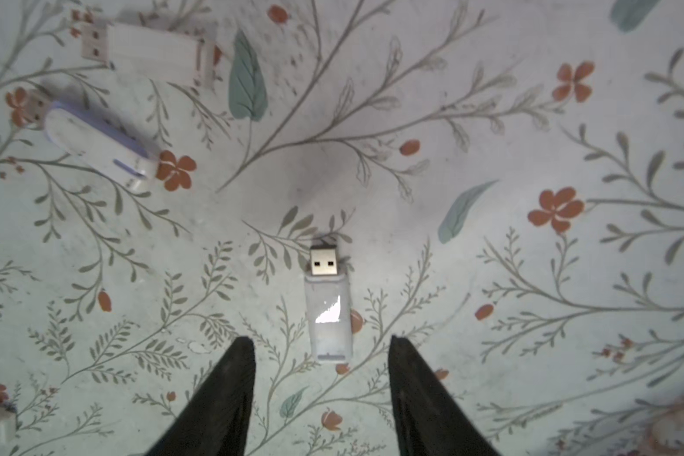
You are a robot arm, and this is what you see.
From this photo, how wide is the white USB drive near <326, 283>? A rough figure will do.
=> 20 mm
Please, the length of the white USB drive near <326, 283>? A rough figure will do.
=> 54 mm
